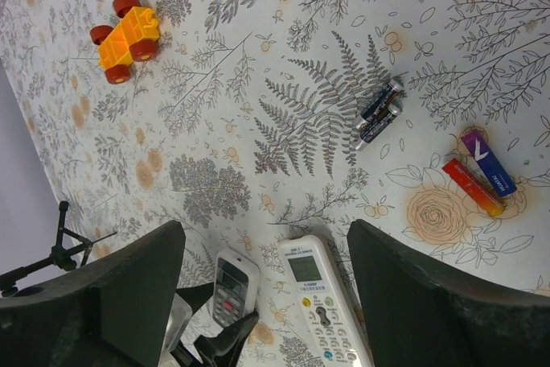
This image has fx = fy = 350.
Which way to the slim white-edged remote control at (322, 296) from the tool tip, left or right?
=> right
remaining TCP advance to the slim white-edged remote control at (322, 296) in centimetres? Just the number.
=> 3.6
